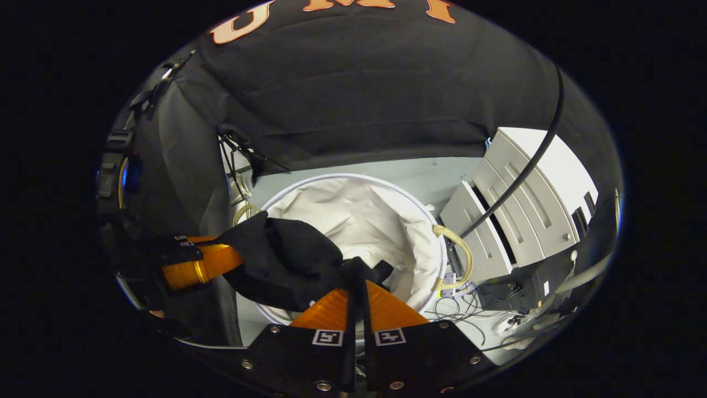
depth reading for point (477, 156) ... 113.3 cm
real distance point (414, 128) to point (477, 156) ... 66.8 cm
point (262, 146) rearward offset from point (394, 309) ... 77.6 cm
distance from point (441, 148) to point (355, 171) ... 63.1 cm
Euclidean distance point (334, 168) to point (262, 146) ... 46.2 cm
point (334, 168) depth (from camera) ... 104.8 cm
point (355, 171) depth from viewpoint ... 103.0 cm
